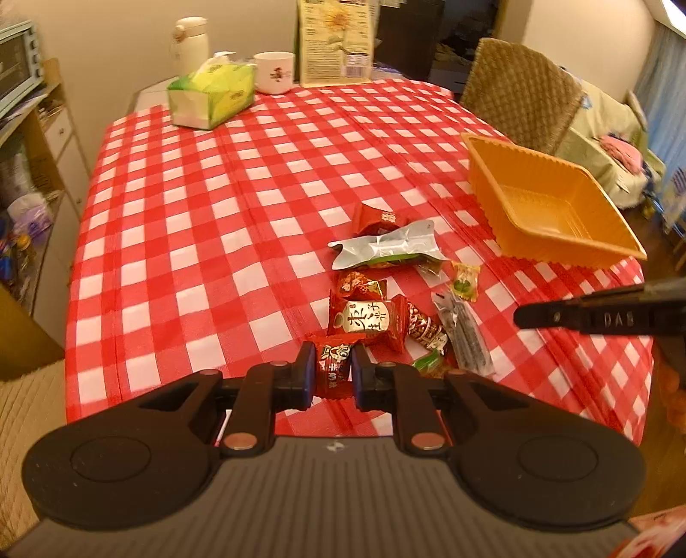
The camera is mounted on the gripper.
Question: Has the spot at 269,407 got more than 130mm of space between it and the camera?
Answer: No.

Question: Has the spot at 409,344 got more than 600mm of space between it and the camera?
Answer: No.

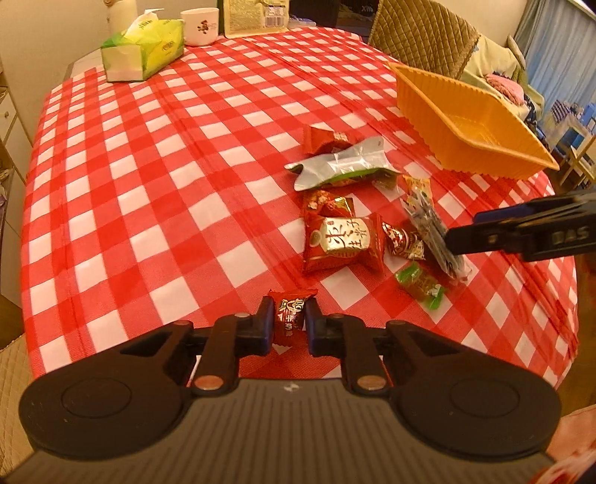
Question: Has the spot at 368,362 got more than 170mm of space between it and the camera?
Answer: No.

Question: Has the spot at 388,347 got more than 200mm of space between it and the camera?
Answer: No.

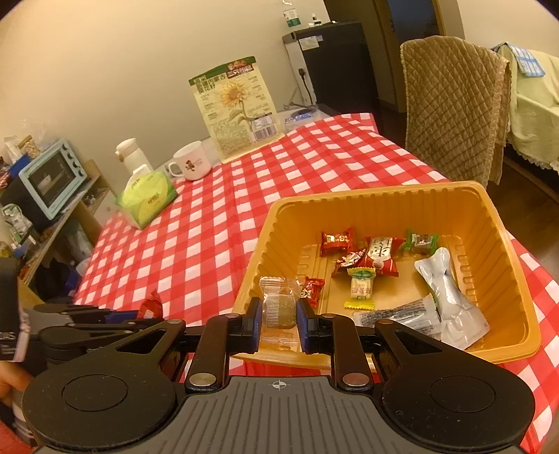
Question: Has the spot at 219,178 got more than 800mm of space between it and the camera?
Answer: No.

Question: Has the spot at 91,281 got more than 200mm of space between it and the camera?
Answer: Yes.

